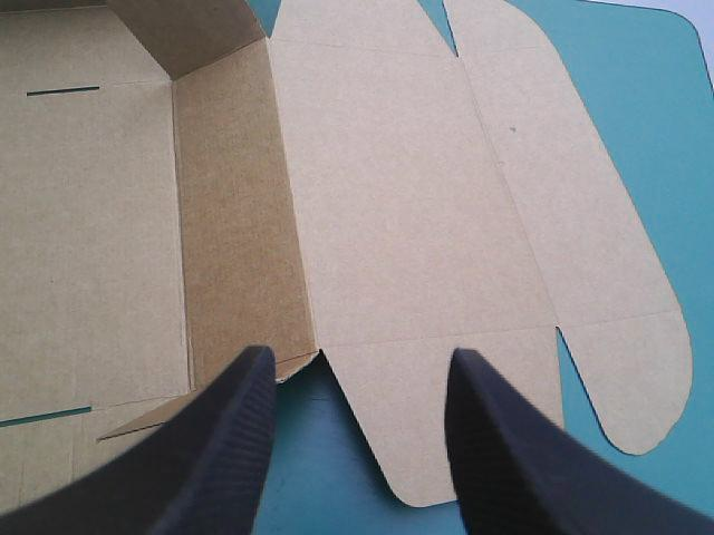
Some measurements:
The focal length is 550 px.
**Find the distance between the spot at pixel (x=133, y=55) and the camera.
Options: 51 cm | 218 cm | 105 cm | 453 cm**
51 cm

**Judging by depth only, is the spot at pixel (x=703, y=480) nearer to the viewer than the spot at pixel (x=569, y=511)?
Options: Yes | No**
No

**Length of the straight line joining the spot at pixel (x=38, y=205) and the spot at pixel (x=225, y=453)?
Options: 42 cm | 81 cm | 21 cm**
42 cm

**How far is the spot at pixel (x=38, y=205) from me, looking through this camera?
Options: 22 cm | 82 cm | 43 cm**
43 cm

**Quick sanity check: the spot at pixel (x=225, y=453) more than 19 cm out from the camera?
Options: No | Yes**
No

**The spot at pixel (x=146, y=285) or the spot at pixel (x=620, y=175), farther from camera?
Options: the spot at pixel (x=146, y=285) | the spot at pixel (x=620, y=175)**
the spot at pixel (x=620, y=175)

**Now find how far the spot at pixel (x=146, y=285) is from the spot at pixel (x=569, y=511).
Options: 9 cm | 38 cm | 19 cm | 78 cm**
38 cm

